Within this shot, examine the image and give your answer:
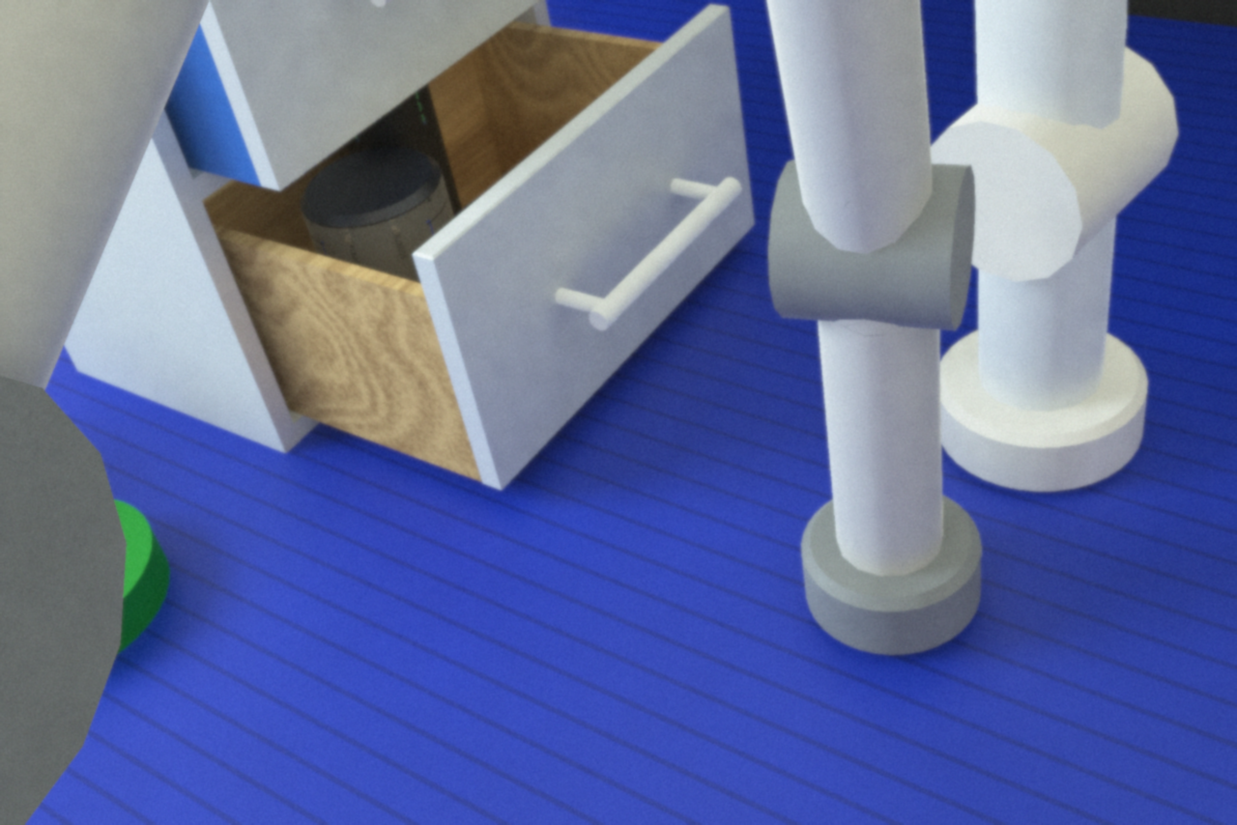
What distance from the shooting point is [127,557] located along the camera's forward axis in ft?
2.198

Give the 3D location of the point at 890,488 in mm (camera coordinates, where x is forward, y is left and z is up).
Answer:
(537, -105, -29)

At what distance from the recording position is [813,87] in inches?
16.21

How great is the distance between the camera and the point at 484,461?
0.671 meters

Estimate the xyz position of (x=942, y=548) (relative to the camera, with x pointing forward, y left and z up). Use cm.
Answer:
(57.5, -13.5, -5.6)

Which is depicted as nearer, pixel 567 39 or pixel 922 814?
pixel 922 814

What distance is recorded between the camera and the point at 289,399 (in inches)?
29.61

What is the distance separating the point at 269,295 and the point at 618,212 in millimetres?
180

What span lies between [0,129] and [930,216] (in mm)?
352

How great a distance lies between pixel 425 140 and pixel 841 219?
1.196 ft

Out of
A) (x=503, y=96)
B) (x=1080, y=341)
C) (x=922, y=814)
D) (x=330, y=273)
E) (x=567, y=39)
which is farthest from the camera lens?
(x=503, y=96)

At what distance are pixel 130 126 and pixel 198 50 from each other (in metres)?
0.468

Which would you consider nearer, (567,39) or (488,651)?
(488,651)

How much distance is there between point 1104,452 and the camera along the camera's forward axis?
62.2 centimetres

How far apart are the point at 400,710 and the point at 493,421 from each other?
5.59 inches

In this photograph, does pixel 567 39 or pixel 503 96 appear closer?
pixel 567 39

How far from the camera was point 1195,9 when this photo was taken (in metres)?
0.966

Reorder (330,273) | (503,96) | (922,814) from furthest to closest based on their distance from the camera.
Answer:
(503,96) → (330,273) → (922,814)

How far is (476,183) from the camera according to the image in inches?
35.13

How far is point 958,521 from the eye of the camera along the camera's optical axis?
58.5 cm

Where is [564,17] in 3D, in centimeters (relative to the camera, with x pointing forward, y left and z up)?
(112.2, 4.3, 32.0)

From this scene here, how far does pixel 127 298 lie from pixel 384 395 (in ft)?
0.539

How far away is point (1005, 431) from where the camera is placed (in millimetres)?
623
